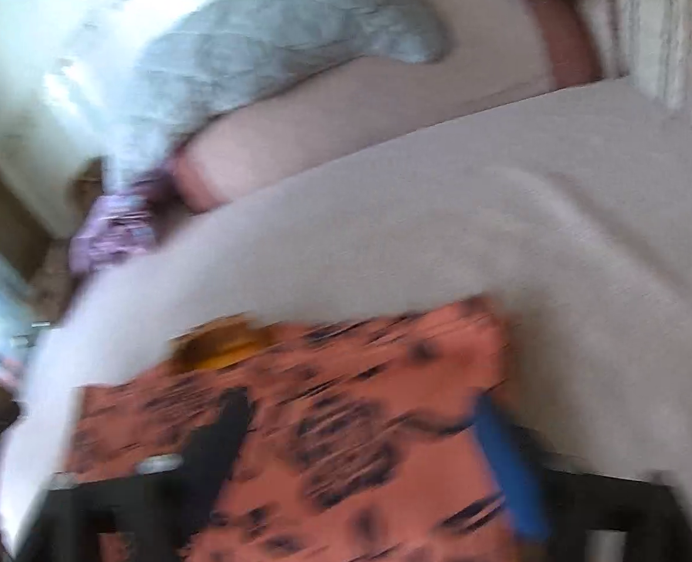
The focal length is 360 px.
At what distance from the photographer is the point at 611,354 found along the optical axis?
18.4 centimetres

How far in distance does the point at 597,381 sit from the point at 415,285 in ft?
0.544

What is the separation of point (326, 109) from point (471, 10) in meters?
0.281

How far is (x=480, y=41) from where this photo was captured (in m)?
0.424

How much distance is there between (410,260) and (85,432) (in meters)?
0.425

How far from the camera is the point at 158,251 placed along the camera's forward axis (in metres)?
0.624

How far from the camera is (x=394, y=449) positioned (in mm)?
192

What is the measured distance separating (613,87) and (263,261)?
0.562 m

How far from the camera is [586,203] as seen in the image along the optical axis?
0.269 meters

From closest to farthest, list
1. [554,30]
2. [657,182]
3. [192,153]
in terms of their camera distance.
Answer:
[657,182] → [554,30] → [192,153]

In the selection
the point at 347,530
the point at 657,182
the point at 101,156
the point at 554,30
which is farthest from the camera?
the point at 101,156

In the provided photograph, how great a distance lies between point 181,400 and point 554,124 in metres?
0.514

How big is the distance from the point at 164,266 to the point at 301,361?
41.3 cm

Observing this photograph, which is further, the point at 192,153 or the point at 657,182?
the point at 192,153

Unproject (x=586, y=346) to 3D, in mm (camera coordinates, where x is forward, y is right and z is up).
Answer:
(196, 157, -43)

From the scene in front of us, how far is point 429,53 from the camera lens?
441 millimetres

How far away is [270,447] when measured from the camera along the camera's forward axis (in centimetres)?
22.8

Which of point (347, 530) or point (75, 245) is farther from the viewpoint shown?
point (75, 245)

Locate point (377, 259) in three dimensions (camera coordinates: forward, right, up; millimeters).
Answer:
(343, 30, 21)

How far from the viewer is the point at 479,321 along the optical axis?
21.3 centimetres

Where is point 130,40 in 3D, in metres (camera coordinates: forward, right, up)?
(0.648, -0.557, 0.618)

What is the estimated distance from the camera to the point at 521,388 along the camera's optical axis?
0.203 m
